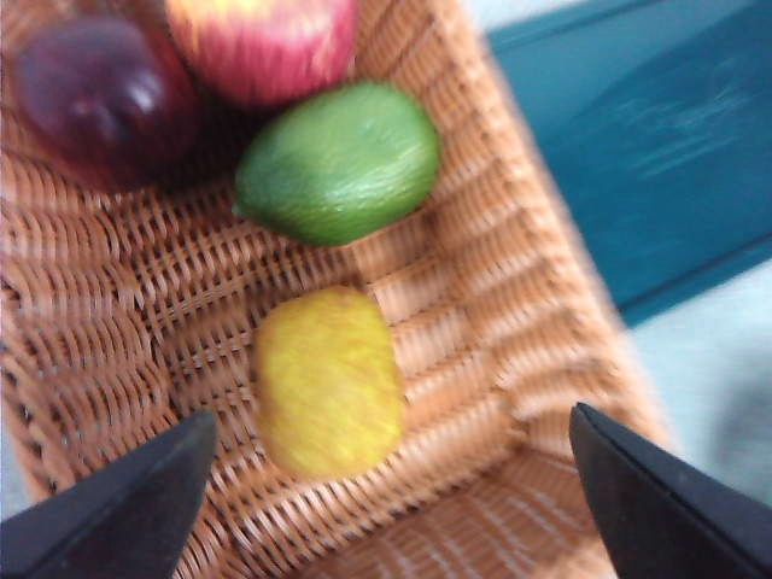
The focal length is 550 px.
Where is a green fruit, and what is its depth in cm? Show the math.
Position in the image: (339, 163)
Edge pixels: (243, 214), (431, 120)
Size in the image = sqrt((431 - 243)^2 + (214 - 120)^2) = 210 px
Actual size ≈ 8.1 cm
Distance from the camera = focal length * actual size / size in the image = 550 * 8.1 / 210 = 21.2 cm
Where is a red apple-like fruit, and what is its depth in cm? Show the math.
Position in the image: (261, 42)
Edge pixels: (182, 53), (351, 53)
Size in the image = 351 - 182 = 169 px
Actual size ≈ 6.1 cm
Distance from the camera = focal length * actual size / size in the image = 550 * 6.1 / 169 = 19.9 cm
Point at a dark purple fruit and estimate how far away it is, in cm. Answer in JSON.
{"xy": [104, 97], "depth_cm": 18.2}
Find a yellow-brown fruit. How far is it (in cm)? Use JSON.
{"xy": [329, 381], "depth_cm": 18.8}
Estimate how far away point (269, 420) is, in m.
0.20
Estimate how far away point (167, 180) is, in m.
0.24
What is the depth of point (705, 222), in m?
0.28
